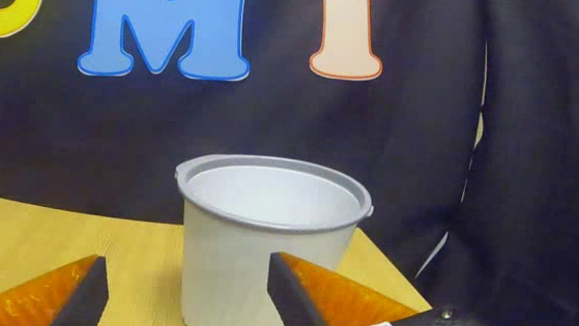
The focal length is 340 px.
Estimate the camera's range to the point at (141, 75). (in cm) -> The estimated depth of the point at (141, 75) from the camera is 57.1 cm.
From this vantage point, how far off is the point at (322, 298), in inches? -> Relative to the camera, the point at (322, 298) sits at a depth of 5.1 in.
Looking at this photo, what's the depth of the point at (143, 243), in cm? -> Seen from the camera, the point at (143, 243) lies at a depth of 59.9 cm.
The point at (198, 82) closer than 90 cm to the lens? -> Yes
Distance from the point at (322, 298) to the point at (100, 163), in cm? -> The point at (100, 163) and the point at (322, 298) are 62.6 cm apart.
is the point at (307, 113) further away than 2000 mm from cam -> No
